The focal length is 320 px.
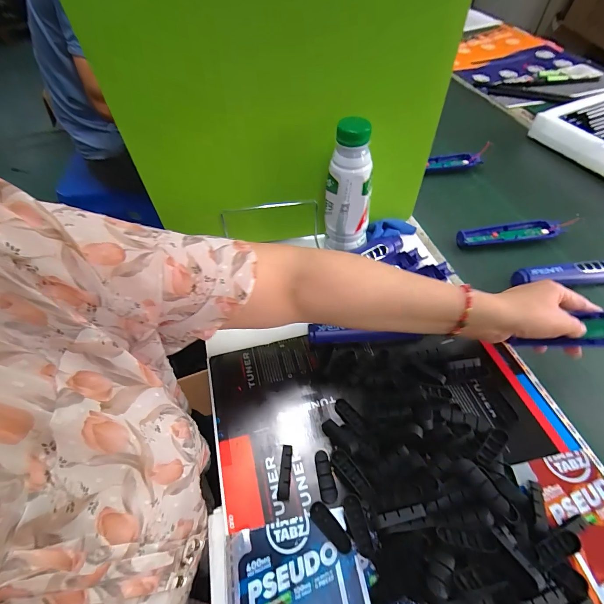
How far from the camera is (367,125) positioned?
14.18 inches

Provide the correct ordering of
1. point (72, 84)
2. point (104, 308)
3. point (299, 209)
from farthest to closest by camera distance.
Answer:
point (72, 84)
point (299, 209)
point (104, 308)

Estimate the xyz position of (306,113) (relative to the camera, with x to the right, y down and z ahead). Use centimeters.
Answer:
(0.5, -21.7, 36.4)

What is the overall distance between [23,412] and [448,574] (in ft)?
1.039

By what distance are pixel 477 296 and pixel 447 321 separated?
0.036 metres

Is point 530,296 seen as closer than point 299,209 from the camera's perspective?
Yes

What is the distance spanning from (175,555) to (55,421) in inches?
5.40

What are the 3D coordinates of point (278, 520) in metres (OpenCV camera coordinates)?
(-0.022, 0.210, 0.305)

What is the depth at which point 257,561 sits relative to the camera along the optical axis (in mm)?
285

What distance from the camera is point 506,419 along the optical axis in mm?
352

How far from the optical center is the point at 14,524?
15.3 centimetres

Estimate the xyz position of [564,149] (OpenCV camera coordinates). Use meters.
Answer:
(0.558, -0.325, 0.672)

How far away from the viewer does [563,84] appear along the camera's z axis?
34.68 inches

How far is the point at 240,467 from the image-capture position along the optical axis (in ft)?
1.095

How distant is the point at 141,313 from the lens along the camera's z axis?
23.4 cm

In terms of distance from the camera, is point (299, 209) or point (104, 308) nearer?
point (104, 308)

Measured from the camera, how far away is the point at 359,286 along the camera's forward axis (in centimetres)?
30.8

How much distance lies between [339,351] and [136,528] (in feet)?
0.898

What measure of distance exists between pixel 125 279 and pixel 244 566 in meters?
0.269

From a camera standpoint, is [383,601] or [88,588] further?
[383,601]

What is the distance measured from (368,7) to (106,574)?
1.194 ft

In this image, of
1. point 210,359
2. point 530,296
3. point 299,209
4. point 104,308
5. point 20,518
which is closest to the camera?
point 20,518

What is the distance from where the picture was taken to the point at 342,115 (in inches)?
14.43
